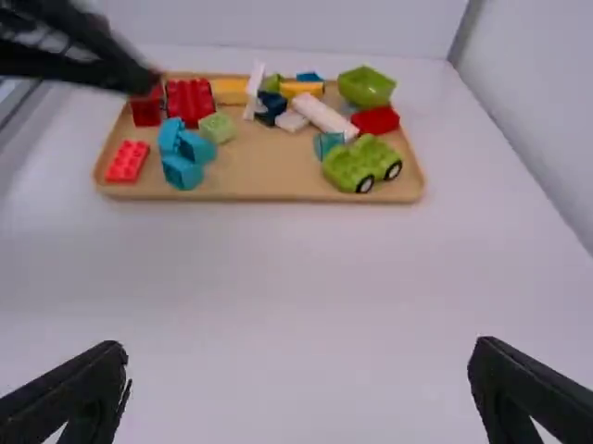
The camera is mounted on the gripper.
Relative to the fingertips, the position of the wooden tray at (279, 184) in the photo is higher.
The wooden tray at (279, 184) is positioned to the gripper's left.
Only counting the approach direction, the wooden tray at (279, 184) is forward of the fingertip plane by 13.1 inches.
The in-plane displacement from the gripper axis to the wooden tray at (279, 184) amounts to 0.9 inches left and 2.7 inches down.
